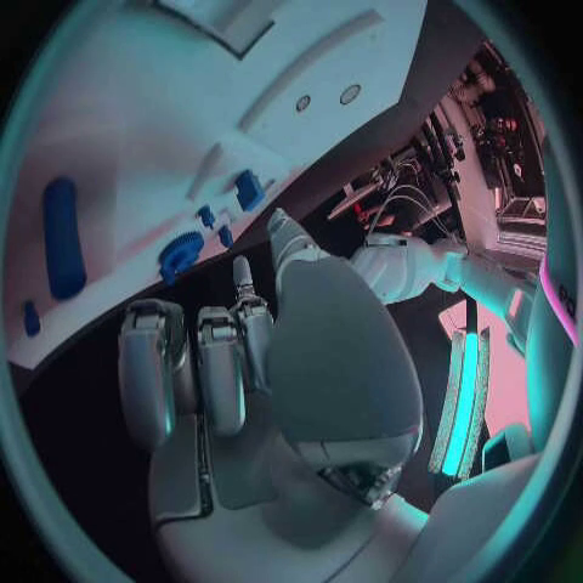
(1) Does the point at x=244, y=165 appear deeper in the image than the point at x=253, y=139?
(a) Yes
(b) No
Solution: (a)
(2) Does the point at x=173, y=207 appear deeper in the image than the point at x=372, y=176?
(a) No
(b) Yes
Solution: (a)
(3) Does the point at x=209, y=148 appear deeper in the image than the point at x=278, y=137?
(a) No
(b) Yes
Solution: (a)
